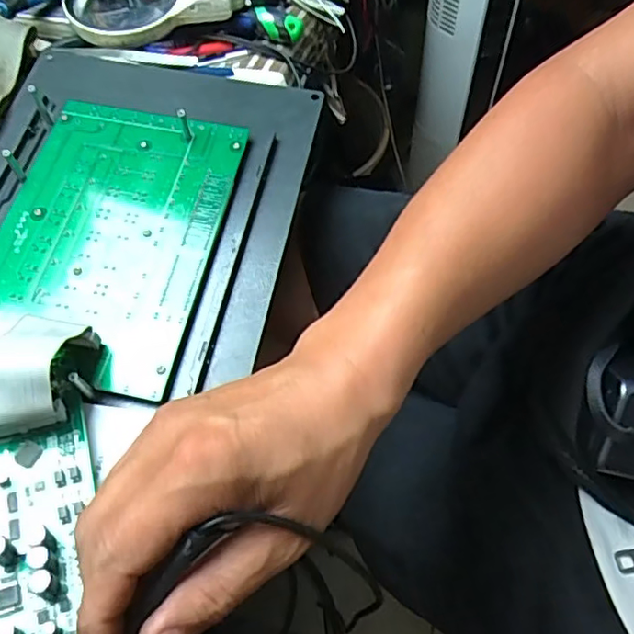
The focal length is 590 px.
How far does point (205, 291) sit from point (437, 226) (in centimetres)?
15.3

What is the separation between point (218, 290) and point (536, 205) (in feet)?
0.625

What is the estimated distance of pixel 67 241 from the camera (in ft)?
1.221

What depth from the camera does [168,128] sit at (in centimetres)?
41.1

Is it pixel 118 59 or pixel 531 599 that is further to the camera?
pixel 118 59

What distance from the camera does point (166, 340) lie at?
1.139ft

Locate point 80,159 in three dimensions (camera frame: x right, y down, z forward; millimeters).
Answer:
(-161, -107, 398)

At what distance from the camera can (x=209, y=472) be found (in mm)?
210

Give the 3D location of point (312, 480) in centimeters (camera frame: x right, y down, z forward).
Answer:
(-0.2, 6.3, 23.1)

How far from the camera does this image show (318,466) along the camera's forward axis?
0.761 ft

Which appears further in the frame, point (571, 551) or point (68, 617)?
point (571, 551)

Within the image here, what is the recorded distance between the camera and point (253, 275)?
1.237ft

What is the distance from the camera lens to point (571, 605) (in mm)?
367

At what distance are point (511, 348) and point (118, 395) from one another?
26.6 cm

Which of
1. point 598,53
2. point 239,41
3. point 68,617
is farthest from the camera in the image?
point 239,41

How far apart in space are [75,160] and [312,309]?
19.9cm

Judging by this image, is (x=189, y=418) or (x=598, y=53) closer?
(x=189, y=418)

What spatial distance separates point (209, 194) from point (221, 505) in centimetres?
23.7

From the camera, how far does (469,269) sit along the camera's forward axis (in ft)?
0.941

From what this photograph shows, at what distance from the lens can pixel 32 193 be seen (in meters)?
0.385

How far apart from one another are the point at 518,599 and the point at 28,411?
316mm

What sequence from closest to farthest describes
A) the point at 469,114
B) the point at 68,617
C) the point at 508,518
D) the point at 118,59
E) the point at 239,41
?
the point at 68,617
the point at 508,518
the point at 118,59
the point at 239,41
the point at 469,114

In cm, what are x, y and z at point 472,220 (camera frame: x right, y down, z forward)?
(7.6, -4.8, 29.2)
